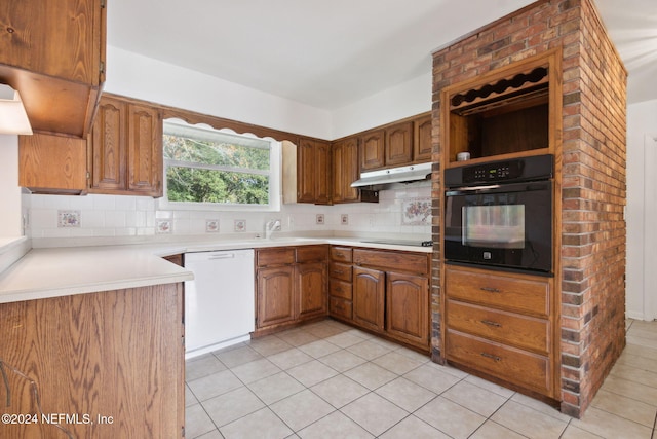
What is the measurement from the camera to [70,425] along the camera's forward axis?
1.14 meters

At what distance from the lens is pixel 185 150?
3330 mm

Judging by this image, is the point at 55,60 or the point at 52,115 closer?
the point at 55,60

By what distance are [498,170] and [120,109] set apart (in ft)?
9.65

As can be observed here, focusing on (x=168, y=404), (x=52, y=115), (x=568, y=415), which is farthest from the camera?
(x=568, y=415)

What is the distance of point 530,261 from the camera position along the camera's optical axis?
79.6 inches

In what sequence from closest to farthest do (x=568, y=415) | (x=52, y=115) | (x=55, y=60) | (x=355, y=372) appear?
(x=55, y=60)
(x=52, y=115)
(x=568, y=415)
(x=355, y=372)

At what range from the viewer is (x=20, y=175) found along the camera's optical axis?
2008 mm

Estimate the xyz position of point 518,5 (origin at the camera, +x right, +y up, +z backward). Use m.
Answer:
(1.20, 1.34, -2.06)

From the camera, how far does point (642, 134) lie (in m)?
3.66

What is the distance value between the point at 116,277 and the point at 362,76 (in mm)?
2798

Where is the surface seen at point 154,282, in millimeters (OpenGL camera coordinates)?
(-660, -237, -1242)

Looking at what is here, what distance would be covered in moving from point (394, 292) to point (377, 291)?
0.66 ft

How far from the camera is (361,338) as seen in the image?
309 cm

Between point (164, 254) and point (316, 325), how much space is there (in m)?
1.74

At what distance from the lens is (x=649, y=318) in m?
3.65

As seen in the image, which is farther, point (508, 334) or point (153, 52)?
point (153, 52)

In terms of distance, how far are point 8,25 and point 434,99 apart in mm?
2449

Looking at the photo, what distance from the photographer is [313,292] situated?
350 centimetres

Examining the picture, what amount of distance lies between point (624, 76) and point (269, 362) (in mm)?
3841

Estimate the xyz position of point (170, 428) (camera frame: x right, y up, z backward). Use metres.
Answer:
(-0.63, -0.83, -1.31)

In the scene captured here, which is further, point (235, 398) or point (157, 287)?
point (235, 398)

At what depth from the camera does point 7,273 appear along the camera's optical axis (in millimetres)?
1338
